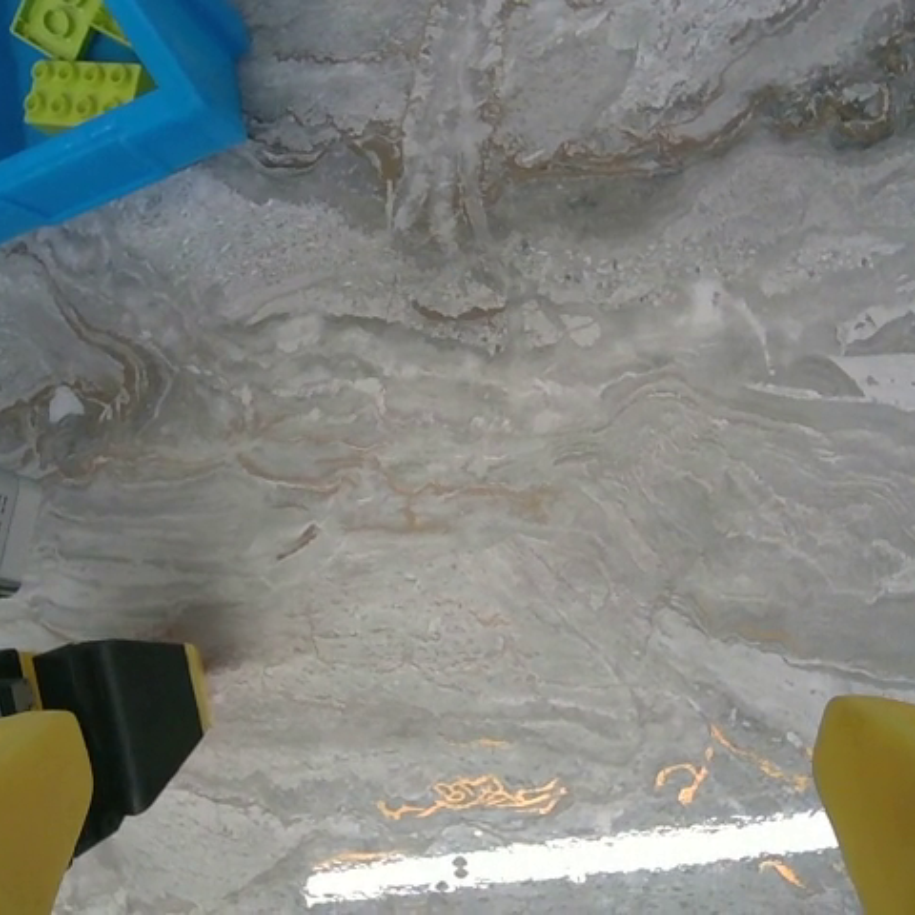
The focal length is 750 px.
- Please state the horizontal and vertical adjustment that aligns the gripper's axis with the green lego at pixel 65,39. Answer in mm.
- left by 188 millimetres and up by 105 millimetres
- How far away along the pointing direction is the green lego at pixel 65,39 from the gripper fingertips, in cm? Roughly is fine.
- about 35 centimetres
